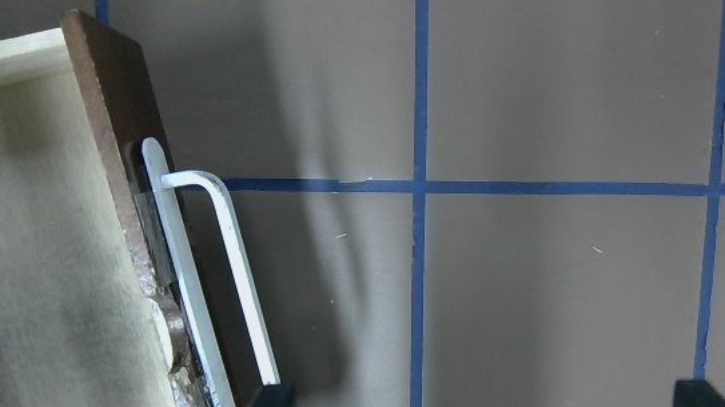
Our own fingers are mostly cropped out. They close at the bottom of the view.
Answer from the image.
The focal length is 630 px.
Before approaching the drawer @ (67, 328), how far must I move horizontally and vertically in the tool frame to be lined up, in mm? It's 243 mm to the left and 57 mm down in the gripper's frame.
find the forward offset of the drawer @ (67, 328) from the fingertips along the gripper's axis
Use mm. Around 210 mm forward.
